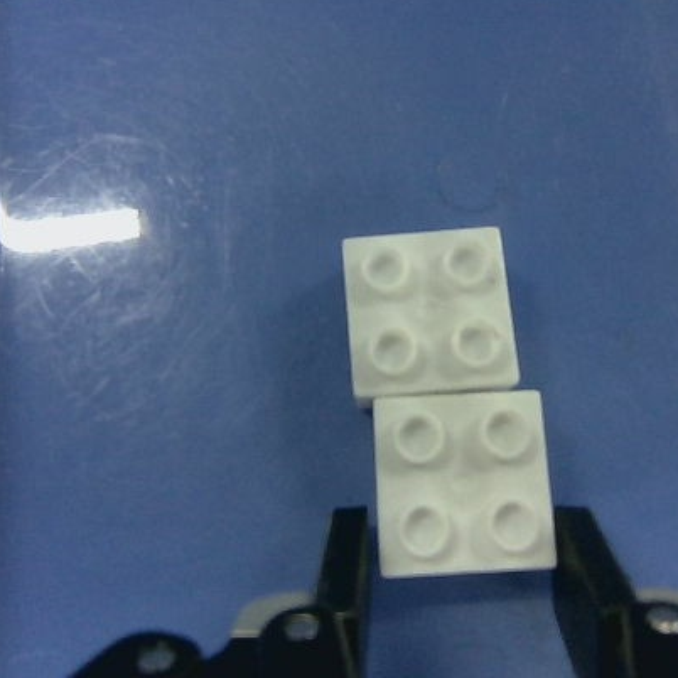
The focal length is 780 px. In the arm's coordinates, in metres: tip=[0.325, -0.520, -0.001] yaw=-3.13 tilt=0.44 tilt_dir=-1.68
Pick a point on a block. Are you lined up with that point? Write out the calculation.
Block: pixel (464, 505)
Where the gripper would land: (460, 555)
Offset right in the image ≈ -0.001 m
Offset up in the image ≈ 0.009 m
Image right, in the arm's axes = (cos(yaw), sin(yaw)) = (cos(-3.13), sin(-3.13)) = (-1.000, -0.012)
Image up, in the arm's axes = (-sin(yaw), cos(yaw)) = (0.012, -1.000)
Move = offset right × image right + offset up × image up = -0.001 × (-1.000, -0.012) + 0.009 × (0.012, -1.000) = (0.001, -0.009) m
Goal = tip + move = (0.325, -0.520) + (0.001, -0.009) = (0.326, -0.529) m
Length of the move = √(0.001² + (-0.009)²) = 0.009 m
Lined up (within 0.02 m)? 0.009 < 0.02, so yes
